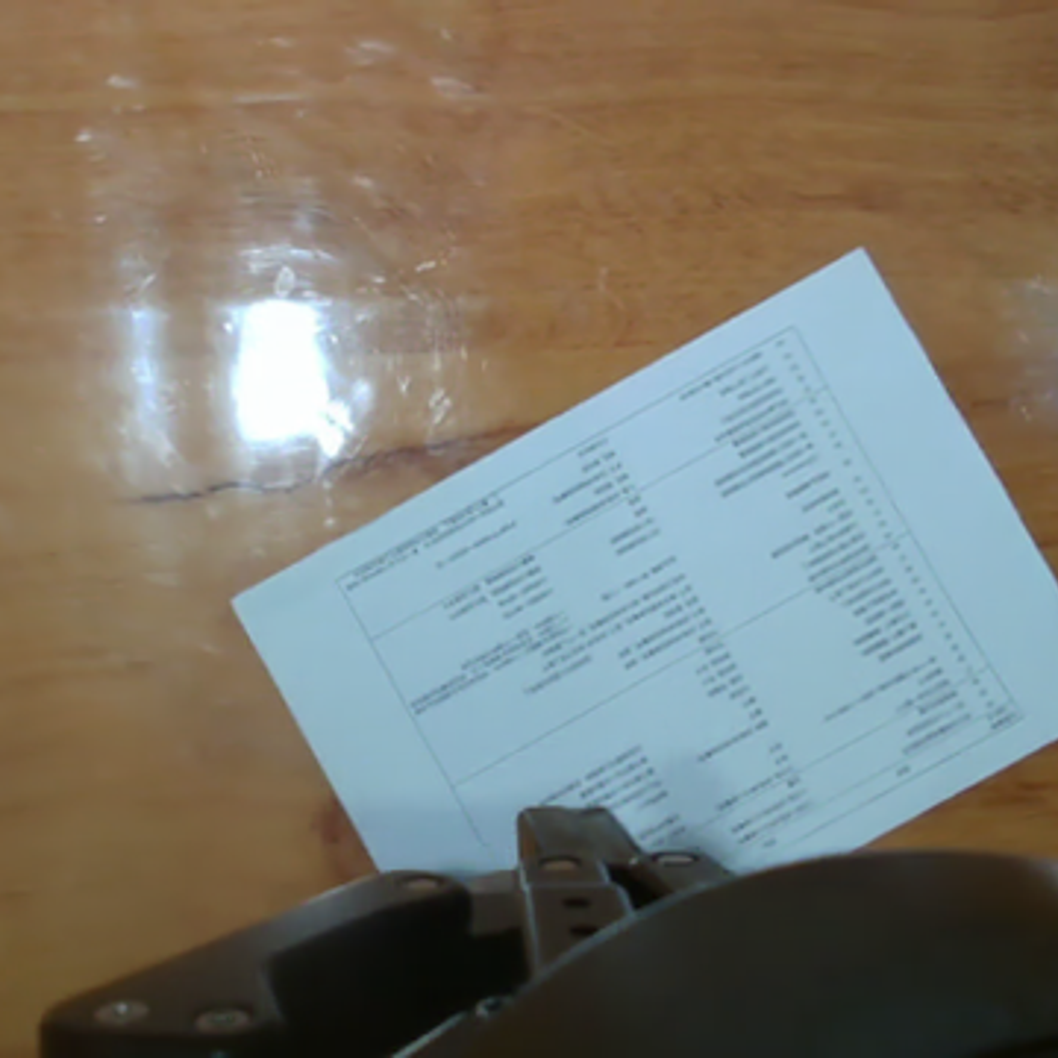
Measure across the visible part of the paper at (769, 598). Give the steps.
Real span: about 29.6 cm
Opposite edges: (359, 826), (991, 475)
Span in pixels = sqrt((991 - 359)^2 + (826 - 475)^2) = 723 px
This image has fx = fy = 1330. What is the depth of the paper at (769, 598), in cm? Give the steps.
Depth = focal length * real span / span in pixels = 1330 * 29.6 / 723 = 54.5 cm
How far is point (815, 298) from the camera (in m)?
0.55
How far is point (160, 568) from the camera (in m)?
0.54
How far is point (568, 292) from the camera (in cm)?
54.6
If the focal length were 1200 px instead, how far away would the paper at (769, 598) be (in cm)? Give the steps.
Depth = focal length * real span / span in pixels = 1200 * 29.6 / 723 = 49.1 cm
